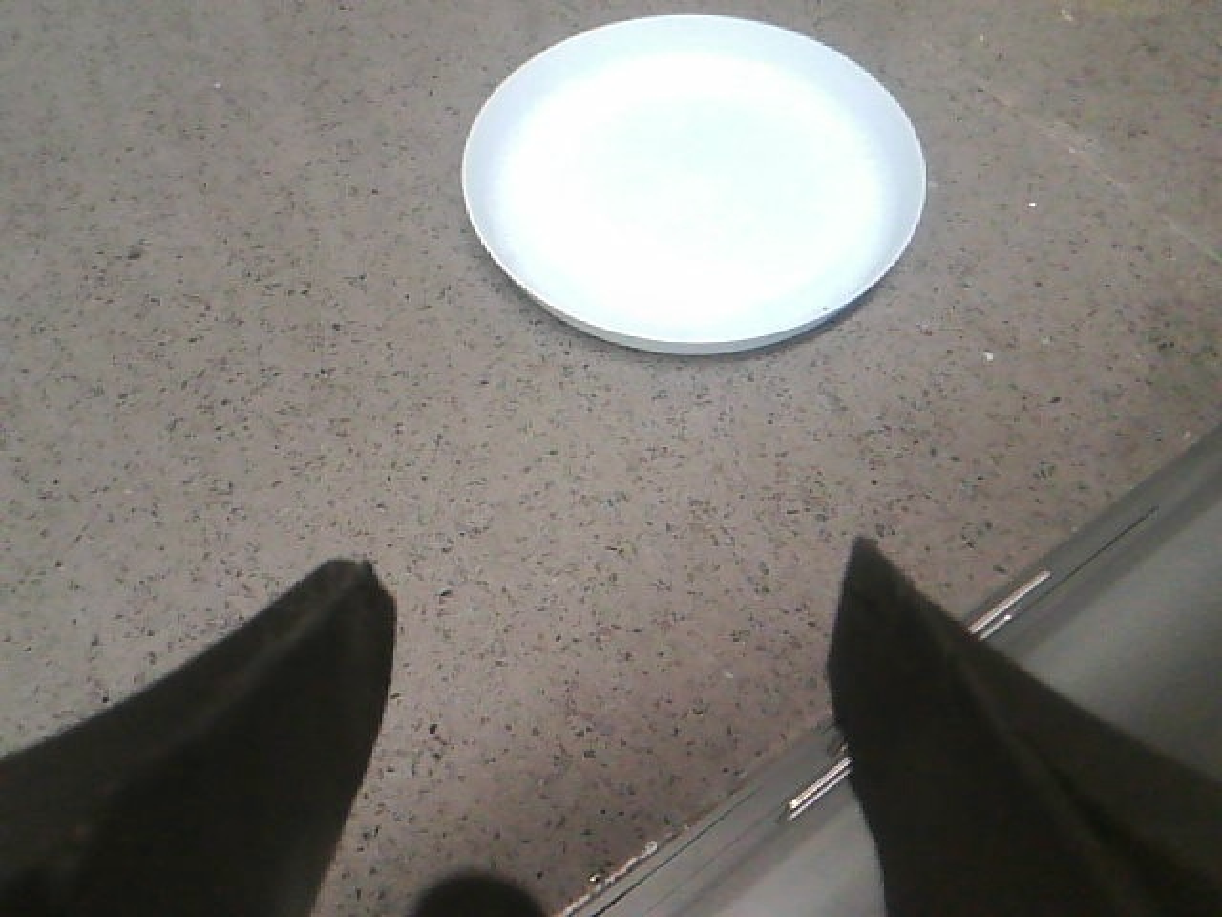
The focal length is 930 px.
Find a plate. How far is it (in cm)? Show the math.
Location: (694, 182)
Edges: (463, 184), (925, 184)
Size in the image = 925 - 463 = 462 px
Real size ≈ 18.2 cm
Depth = focal length · real size / size in the image = 930 · 18.2 / 462 = 36.6 cm
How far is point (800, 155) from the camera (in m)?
0.393
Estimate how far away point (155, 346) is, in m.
0.354
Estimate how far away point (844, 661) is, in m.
0.114
